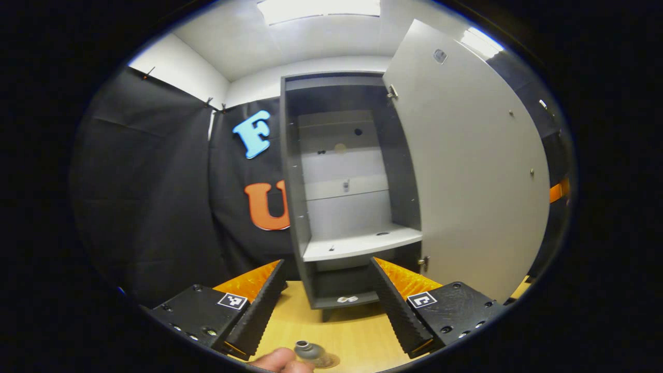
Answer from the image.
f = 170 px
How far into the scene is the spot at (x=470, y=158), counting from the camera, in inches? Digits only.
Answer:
8.4
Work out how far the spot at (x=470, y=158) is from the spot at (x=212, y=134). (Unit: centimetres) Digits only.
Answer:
118.3
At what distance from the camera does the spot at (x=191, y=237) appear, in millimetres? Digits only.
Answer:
582
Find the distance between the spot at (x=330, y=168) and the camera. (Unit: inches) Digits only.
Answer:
26.3
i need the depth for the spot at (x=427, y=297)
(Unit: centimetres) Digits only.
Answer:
6.3
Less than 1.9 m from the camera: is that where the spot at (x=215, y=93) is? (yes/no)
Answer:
Yes
